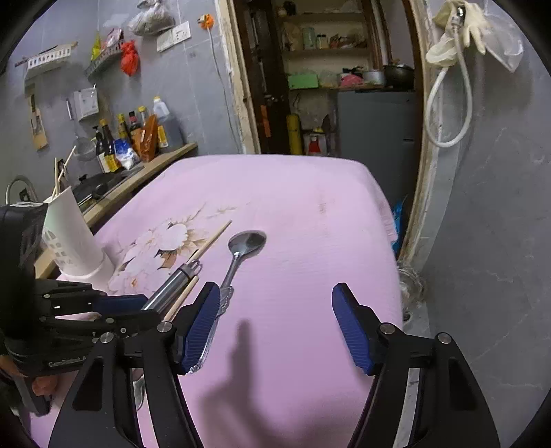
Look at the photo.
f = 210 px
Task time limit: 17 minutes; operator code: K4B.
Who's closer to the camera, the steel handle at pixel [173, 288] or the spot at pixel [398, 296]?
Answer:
the spot at pixel [398, 296]
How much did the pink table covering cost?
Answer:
Can't tell from the photo
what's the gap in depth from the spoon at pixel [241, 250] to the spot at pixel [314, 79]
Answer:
48.1in
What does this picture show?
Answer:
A black robotic gripper reaches over a pink-covered table with utensils on it, with bottles on a ledge and a doorway to shelves behind.
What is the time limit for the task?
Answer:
The time limit for the task is 17 minutes.
